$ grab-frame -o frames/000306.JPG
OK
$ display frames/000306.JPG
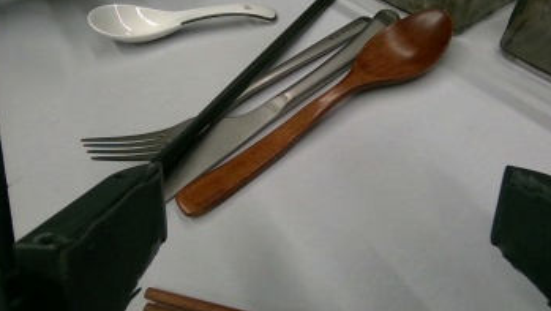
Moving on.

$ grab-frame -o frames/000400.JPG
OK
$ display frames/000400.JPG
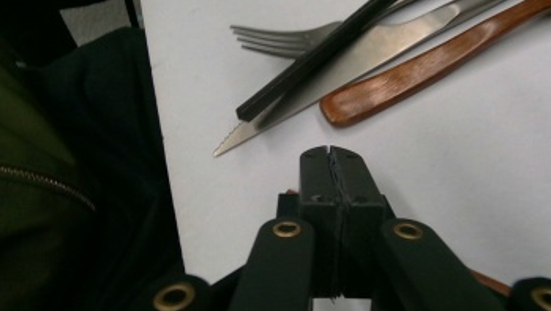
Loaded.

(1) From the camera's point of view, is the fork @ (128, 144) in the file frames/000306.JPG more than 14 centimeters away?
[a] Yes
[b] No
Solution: [a] Yes
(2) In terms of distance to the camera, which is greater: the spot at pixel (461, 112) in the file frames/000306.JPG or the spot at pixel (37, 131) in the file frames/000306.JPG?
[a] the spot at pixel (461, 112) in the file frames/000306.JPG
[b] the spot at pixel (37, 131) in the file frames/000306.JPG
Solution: [b] the spot at pixel (37, 131) in the file frames/000306.JPG
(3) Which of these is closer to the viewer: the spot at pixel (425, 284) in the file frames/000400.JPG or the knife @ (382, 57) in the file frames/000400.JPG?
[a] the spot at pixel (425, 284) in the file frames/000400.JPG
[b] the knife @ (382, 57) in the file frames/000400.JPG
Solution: [a] the spot at pixel (425, 284) in the file frames/000400.JPG
